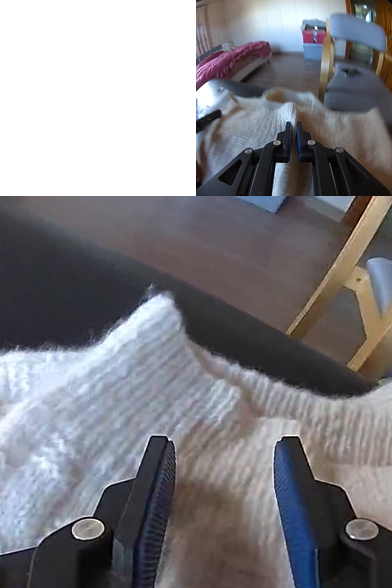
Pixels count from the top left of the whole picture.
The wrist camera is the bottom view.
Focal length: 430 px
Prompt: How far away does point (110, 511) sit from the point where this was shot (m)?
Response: It's about 0.091 m away.

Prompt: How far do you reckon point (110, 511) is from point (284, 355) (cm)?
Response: Straight line: 17.9 cm.

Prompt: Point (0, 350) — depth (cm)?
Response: Roughly 18.1 cm from the viewpoint.

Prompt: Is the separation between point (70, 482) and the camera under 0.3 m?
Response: Yes.

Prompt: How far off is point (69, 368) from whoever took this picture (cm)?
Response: Looks like 15.4 cm.

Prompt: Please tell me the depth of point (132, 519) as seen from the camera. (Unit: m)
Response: 0.086 m.

